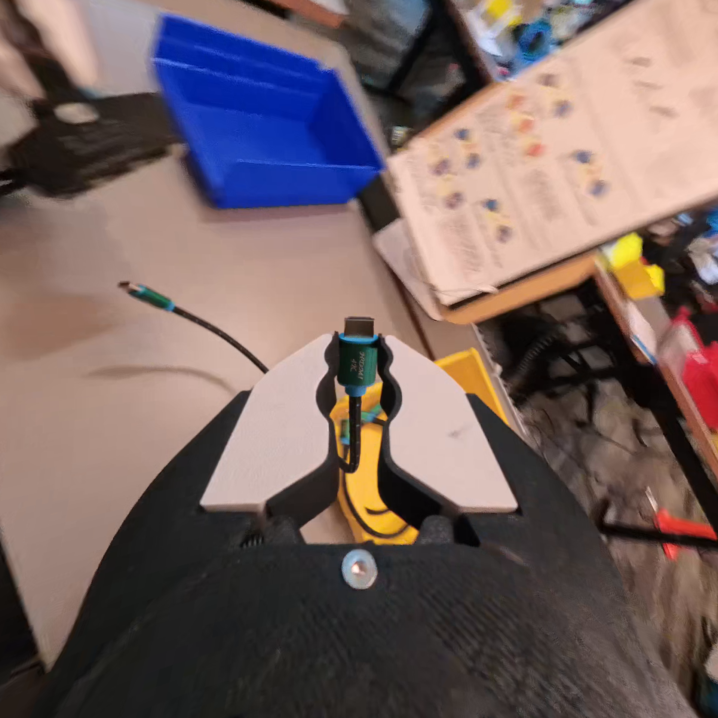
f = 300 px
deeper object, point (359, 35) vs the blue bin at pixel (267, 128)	Point (359, 35).
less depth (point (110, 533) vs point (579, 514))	Point (579, 514).
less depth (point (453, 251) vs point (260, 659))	Point (260, 659).
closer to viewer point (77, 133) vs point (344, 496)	Point (77, 133).
